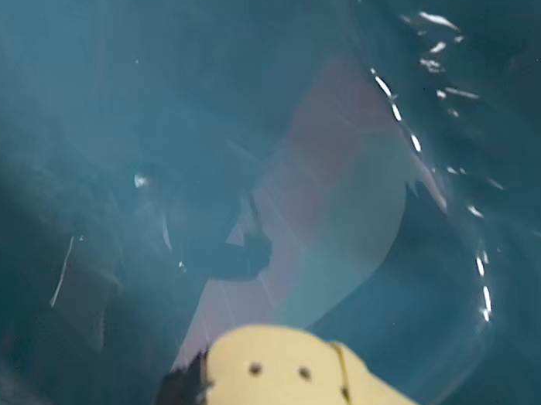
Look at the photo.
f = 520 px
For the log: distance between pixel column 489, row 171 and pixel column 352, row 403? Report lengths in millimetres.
That's roughly 85 millimetres.

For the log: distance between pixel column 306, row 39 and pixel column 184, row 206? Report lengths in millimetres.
That's roughly 54 millimetres.

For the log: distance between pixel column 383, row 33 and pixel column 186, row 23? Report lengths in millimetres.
That's roughly 51 millimetres.

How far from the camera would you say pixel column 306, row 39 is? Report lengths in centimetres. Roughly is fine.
Approximately 14 centimetres.

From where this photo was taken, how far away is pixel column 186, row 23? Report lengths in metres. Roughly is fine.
Roughly 0.13 metres.

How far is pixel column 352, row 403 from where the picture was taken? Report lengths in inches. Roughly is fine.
Around 3 inches.

